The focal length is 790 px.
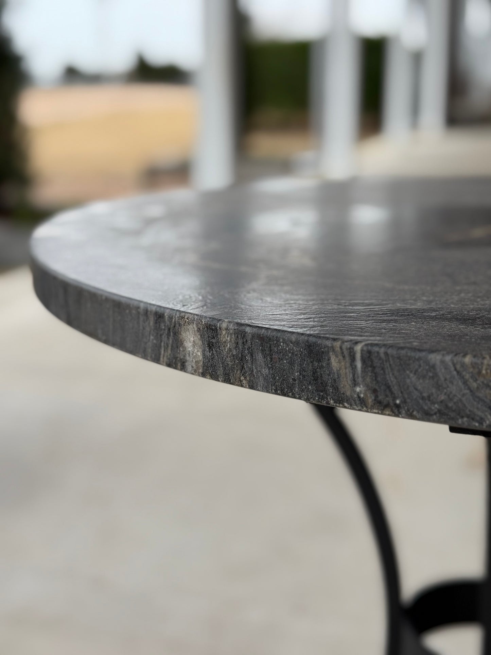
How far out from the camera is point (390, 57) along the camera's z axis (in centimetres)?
997

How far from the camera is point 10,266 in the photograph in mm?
4531

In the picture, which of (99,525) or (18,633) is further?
(99,525)

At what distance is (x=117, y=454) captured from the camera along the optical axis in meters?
2.24

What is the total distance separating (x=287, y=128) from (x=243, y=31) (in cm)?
123

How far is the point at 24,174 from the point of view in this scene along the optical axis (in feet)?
14.3

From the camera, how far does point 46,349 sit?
3240mm

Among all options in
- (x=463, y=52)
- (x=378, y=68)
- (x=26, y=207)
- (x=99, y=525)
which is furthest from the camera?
(x=463, y=52)

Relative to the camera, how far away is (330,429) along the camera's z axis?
110cm

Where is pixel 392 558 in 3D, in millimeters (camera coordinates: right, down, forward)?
(224, 351, 1192)

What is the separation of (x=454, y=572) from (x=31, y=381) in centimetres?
171

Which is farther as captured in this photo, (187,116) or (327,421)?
(187,116)

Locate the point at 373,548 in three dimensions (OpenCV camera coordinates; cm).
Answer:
(29, 50, 179)

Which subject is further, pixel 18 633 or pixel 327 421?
pixel 18 633

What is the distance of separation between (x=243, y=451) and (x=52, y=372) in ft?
3.33

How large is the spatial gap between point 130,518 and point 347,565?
53 cm

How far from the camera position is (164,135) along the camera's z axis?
4988mm

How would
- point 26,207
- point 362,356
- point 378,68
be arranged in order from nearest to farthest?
point 362,356
point 26,207
point 378,68

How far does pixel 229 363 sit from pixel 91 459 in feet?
5.70

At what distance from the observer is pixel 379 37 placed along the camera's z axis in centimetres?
941

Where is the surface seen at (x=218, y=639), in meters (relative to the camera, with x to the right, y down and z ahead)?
(-0.05, 0.59, 1.48)

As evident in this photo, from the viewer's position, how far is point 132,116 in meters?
4.75

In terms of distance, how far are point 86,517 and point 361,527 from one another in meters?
0.66
